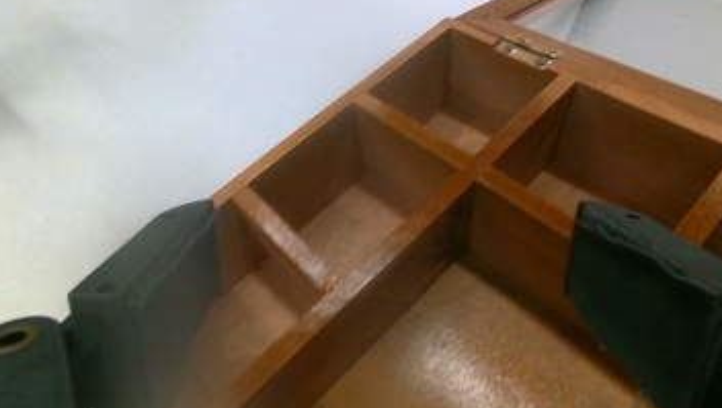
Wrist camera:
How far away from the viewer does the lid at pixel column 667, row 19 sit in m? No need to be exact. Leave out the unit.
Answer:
0.25
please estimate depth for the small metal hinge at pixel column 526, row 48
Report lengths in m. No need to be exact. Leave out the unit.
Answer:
0.19
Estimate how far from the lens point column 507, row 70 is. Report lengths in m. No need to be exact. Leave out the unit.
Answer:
0.20
